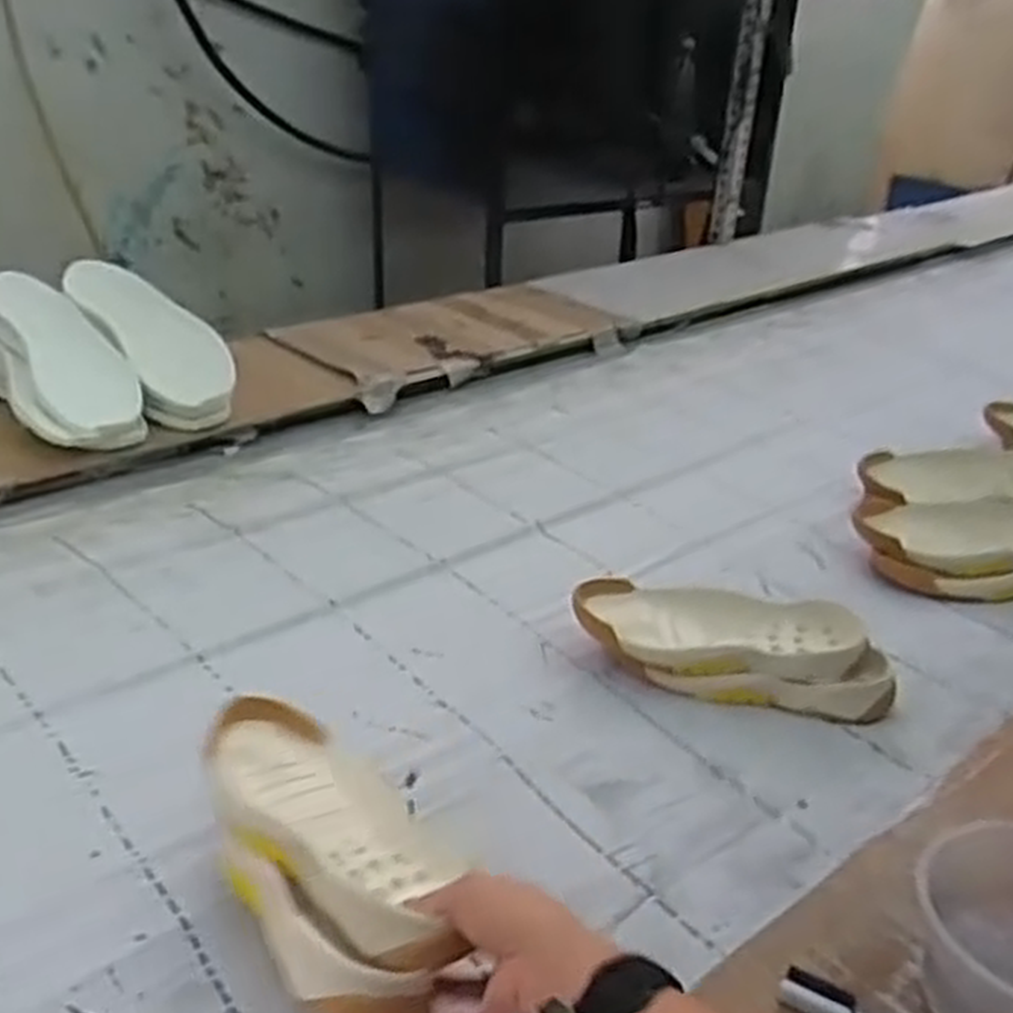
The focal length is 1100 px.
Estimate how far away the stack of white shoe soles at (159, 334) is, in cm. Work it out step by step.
Endpoints: (96, 260), (210, 428)
Actual size ≈ 23.8 cm
Size in pixels = √((210 - 96)² + (428 - 260)²) = 203 px
Distance = focal length × actual size / size in pixels = 1100 × 23.8 / 203 = 129.0 cm
